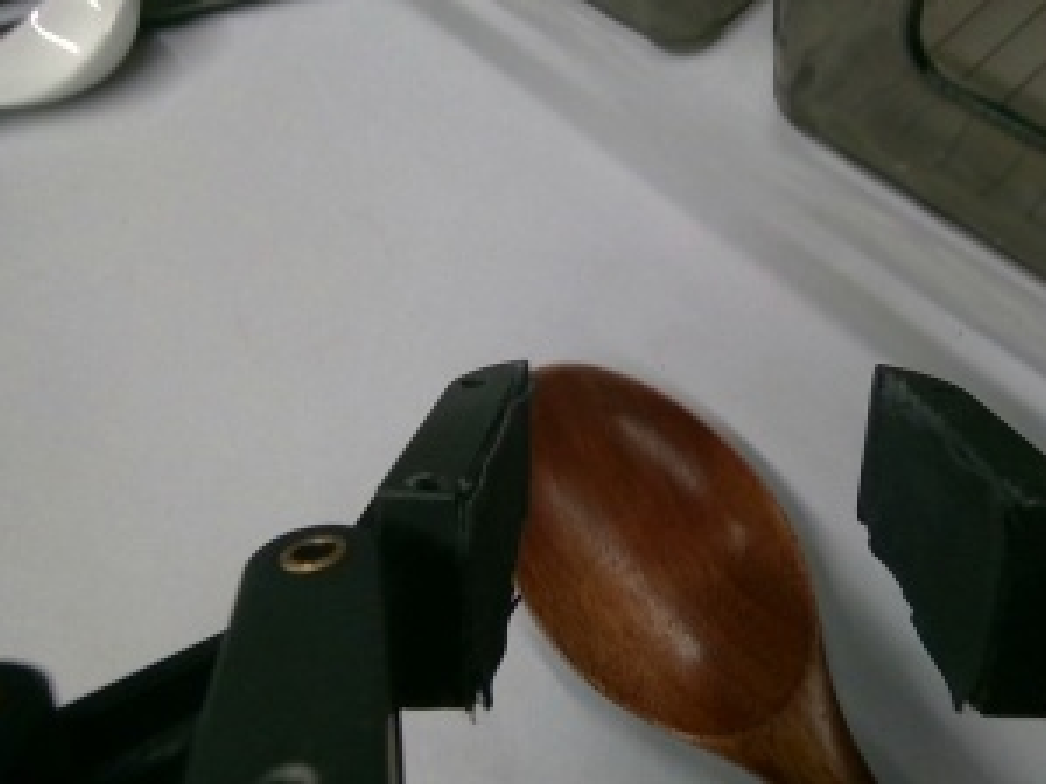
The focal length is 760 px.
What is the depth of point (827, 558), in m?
0.11
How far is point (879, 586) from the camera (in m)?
0.12
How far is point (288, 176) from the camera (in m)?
0.19
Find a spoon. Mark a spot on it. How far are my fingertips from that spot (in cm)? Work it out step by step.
Where the fingertips would meet: pixel (682, 408), depth: about 11.2 cm
Spoon: pixel (662, 575), depth: about 10.8 cm
Forward = object depth - fingertip depth = 10.8 - 11.2 = -0.4 cm
Right of the fingertips: about -0.3 cm
Down from the fingertips: about 2.3 cm
Straight-line distance = sqrt(forward^2 + right^2 + down^2) = sqrt((-0.4)^2 + (-0.3)^2 + 2.3^2) = 2.4 cm
